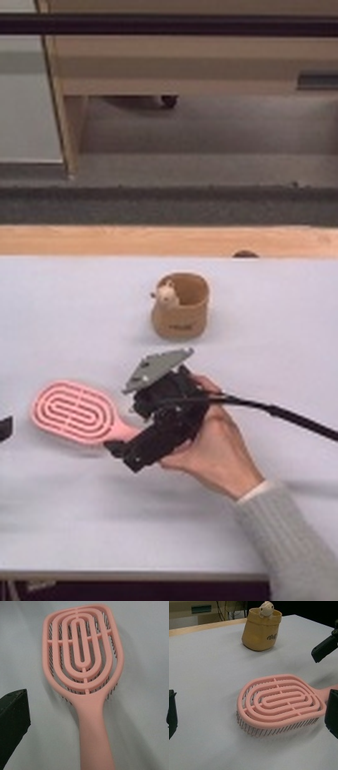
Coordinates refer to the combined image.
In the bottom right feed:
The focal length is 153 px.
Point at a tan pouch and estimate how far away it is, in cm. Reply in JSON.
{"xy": [261, 630], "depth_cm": 32.5}
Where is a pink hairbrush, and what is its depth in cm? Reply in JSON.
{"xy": [278, 701], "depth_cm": 18.5}
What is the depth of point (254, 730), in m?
0.178
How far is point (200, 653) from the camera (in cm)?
32.5
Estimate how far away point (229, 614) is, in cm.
171.8
